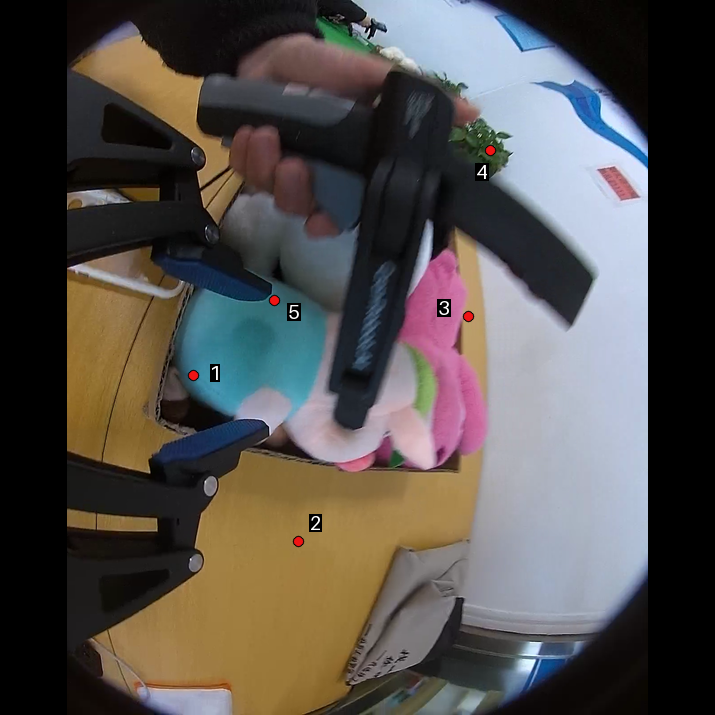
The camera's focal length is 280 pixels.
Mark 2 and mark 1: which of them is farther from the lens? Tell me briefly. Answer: That would be mark 2.
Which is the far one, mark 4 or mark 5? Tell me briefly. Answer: My answer is mark 4.
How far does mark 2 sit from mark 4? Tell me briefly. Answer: About 146.2 cm.
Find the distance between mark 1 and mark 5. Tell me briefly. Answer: roughly 6.4 cm
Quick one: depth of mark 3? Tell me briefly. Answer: 65.6 cm, roughly.
